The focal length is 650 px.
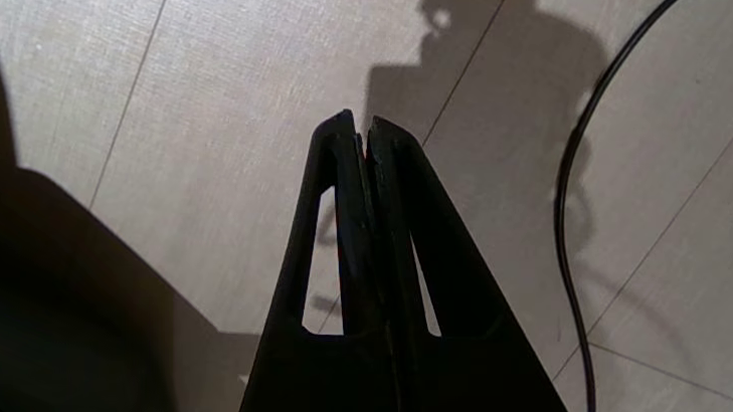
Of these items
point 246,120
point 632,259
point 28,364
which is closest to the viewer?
point 28,364

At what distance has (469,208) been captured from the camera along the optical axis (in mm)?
490

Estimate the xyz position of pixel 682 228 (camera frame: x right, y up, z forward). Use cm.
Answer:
(23.8, -1.6, 51.5)

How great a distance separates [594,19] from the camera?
431mm

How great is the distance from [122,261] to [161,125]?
0.388ft

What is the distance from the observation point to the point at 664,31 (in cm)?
43.9

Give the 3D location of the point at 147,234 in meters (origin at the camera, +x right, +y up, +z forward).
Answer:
(-0.165, -0.021, 0.479)

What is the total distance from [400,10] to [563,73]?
120 mm

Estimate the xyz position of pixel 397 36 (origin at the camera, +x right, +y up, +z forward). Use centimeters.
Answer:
(2.0, 11.2, 42.5)

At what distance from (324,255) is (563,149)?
0.19 meters

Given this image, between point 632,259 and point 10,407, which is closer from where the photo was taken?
point 10,407

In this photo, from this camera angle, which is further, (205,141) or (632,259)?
(632,259)

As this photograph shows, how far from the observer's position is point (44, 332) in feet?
1.42

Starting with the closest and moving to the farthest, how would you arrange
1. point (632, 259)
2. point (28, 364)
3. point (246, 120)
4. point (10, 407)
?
point (10, 407)
point (28, 364)
point (246, 120)
point (632, 259)

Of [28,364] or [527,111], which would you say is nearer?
[28,364]

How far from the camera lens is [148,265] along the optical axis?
19.32 inches

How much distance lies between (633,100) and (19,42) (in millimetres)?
420

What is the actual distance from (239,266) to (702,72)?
1.171ft

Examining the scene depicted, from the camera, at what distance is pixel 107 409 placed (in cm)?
38.1

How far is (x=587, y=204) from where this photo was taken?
497 mm

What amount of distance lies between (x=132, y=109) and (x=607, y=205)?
353 mm

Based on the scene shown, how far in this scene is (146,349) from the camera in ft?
1.71

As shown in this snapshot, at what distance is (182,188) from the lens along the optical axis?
0.46 metres
